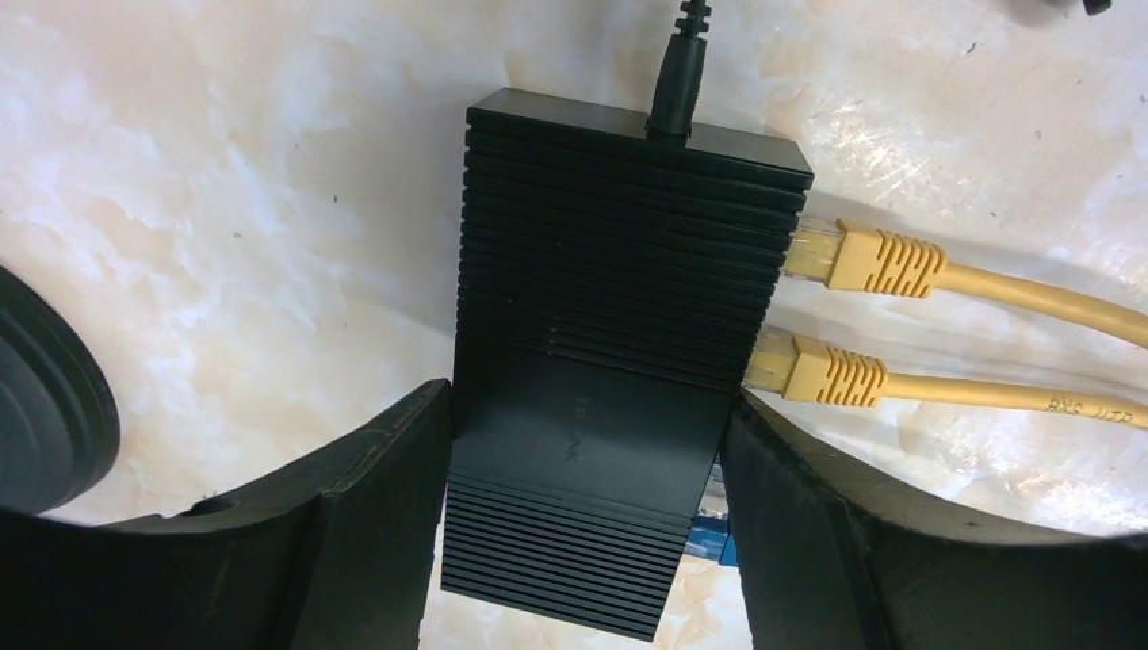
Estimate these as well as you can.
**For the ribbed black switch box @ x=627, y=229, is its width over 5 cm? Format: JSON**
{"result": true}

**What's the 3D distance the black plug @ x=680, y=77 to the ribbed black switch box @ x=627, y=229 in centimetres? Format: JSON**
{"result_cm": 2.9}

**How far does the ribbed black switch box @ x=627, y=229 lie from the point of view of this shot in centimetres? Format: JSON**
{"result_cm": 11.4}

